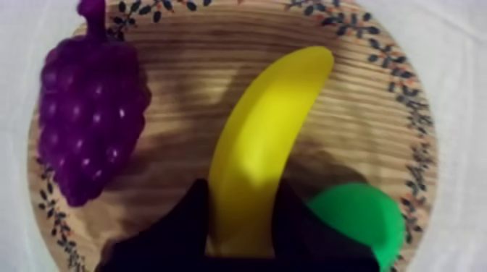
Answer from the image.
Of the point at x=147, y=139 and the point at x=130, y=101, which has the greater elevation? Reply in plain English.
The one that's higher is the point at x=130, y=101.
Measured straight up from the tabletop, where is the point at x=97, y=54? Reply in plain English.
The point at x=97, y=54 is 0.050 m above the tabletop.
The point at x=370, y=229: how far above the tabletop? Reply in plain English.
Relative to the tabletop, the height of the point at x=370, y=229 is 0.054 m.
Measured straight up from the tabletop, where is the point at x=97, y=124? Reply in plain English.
Relative to the tabletop, the height of the point at x=97, y=124 is 0.044 m.
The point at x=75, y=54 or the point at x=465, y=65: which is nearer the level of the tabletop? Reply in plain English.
The one that's lower is the point at x=465, y=65.
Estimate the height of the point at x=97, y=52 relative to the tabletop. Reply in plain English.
Measured up from the tabletop, the point at x=97, y=52 is at 0.050 m.
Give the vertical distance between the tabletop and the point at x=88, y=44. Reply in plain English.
Relative to the tabletop, the height of the point at x=88, y=44 is 0.052 m.
